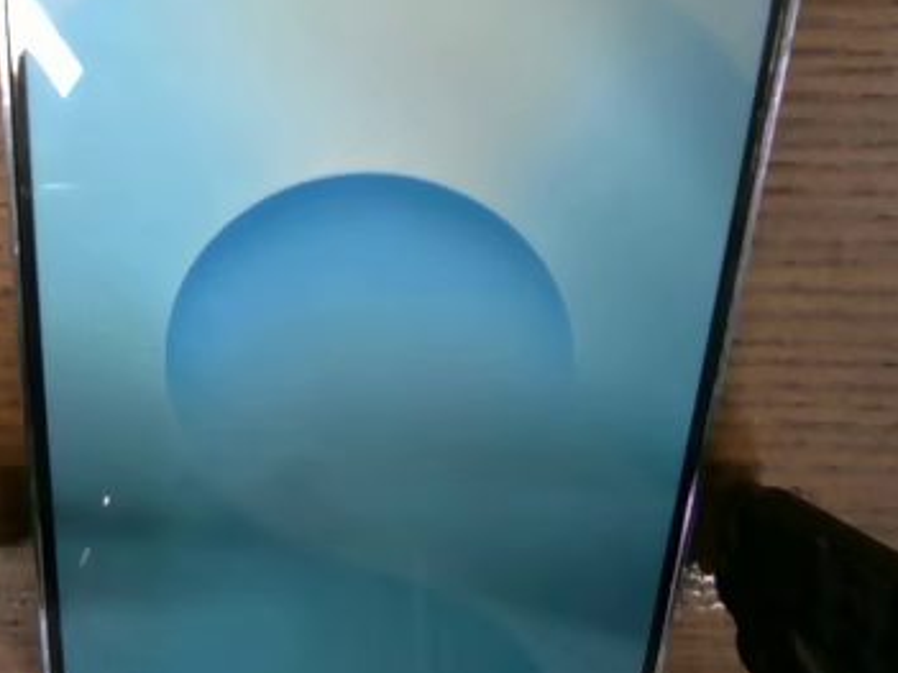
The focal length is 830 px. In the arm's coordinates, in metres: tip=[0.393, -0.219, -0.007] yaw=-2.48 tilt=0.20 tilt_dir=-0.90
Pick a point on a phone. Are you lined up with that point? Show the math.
Phone: at (356, 628)
Where the gripper would land: (338, 526)
Error right in the image ≈ 0.002 m
Error up in the image ≈ -0.008 m
Image right, in the arm's axes = (cos(yaw), sin(yaw)) = (cos(-2.48), sin(-2.48)) = (-0.789, -0.614)
Image up, in the arm's axes = (-sin(yaw), cos(yaw)) = (0.614, -0.789)
Move = error right × image right + error up × image up = 0.002 × (-0.789, -0.614) + (-0.008) × (0.614, -0.789) = (-0.006, 0.005) m
Target = tip + move = (0.393, -0.219) + (-0.006, 0.005) = (0.387, -0.214) m
Distance to move = √((-0.006)² + 0.005²) = 0.008 m
Lined up (within 0.02 m)? 0.008 < 0.02, so yes
